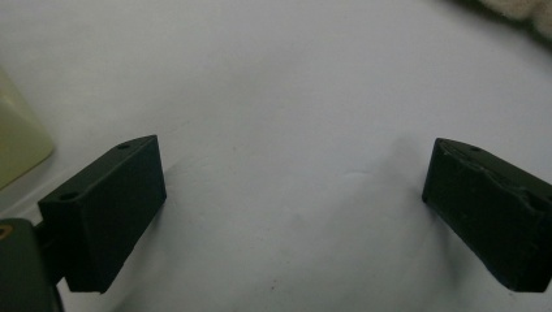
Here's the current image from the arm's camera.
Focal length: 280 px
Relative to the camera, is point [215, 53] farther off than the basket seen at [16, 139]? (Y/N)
Y
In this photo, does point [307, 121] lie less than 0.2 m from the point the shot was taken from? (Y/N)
Y
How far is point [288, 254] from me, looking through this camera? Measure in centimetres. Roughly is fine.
About 9 cm
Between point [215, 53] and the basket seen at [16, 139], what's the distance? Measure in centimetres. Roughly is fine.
About 8 cm
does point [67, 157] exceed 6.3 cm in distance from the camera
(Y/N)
Y
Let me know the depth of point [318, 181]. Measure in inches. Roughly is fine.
About 4 in
